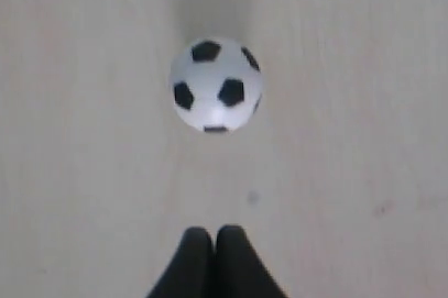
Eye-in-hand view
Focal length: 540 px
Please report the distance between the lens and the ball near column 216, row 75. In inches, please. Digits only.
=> 7.3
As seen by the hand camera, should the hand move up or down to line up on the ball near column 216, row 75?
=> up
